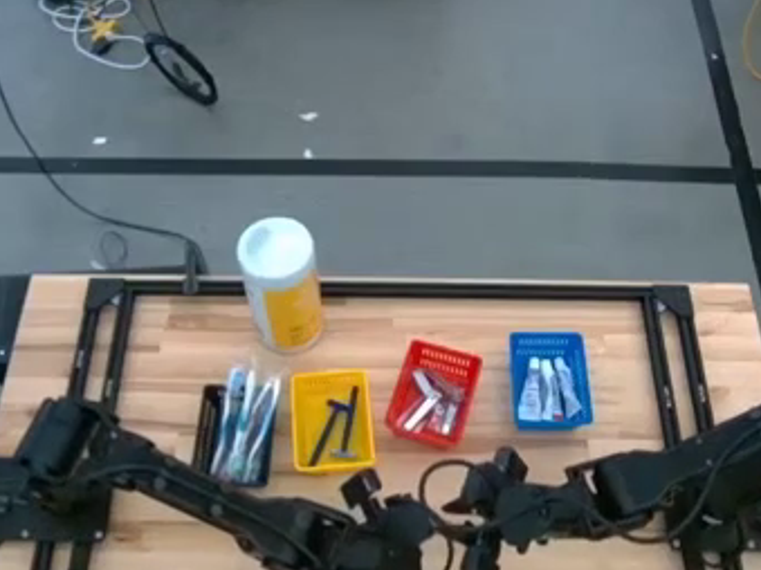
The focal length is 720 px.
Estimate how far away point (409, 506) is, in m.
0.811
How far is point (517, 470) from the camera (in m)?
0.901
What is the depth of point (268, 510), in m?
0.726
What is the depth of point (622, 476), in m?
0.753
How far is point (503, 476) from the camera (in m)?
0.834
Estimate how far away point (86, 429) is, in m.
0.704
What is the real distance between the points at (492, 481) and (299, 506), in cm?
22.9
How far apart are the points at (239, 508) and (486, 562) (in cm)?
29.4
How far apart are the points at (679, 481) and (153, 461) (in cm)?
52.0
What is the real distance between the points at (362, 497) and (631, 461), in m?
0.316
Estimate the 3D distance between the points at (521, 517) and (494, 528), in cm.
11.4
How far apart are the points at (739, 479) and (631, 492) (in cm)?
22.4
